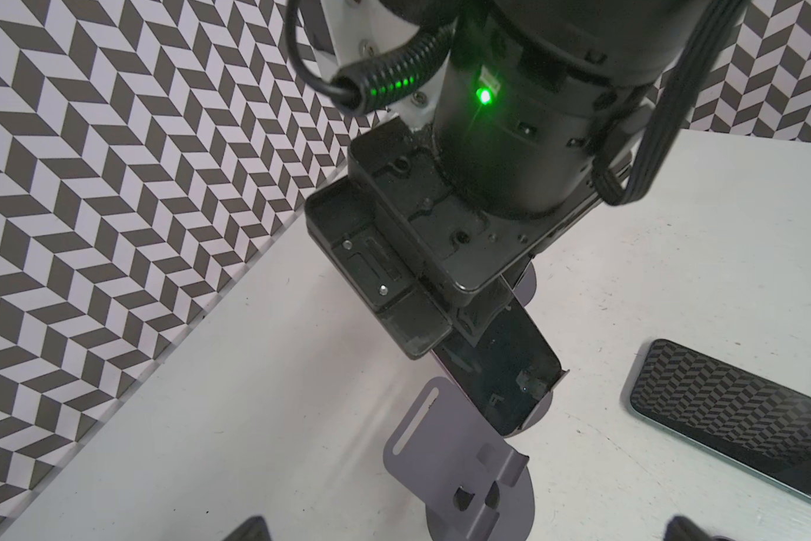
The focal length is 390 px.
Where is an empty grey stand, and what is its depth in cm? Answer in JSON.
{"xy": [453, 475], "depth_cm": 23.7}
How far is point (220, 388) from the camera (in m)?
0.406
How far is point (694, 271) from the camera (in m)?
0.378
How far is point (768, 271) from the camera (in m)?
0.363
